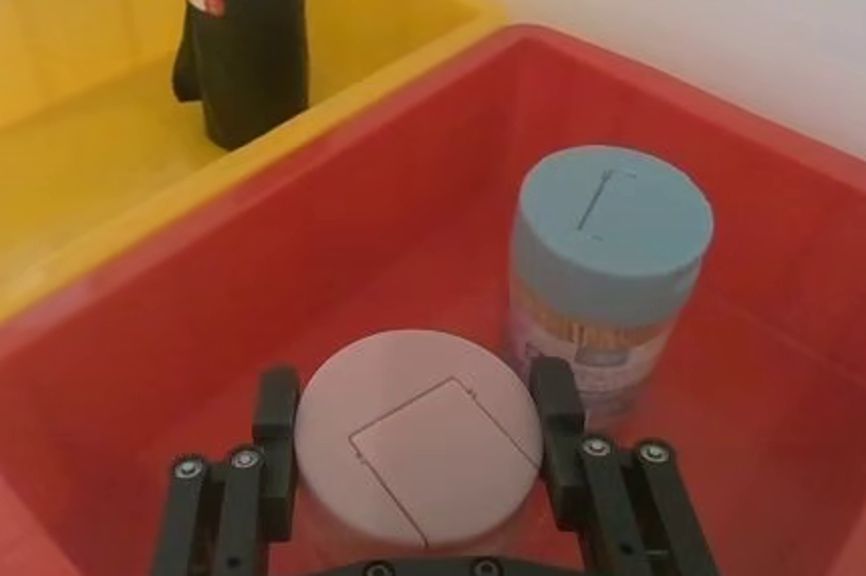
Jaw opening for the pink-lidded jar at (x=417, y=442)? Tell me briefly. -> The real-world width of the pink-lidded jar at (x=417, y=442) is close to 4.9cm.
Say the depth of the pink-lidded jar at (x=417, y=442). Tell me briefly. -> The pink-lidded jar at (x=417, y=442) sits 15.6cm from the camera.
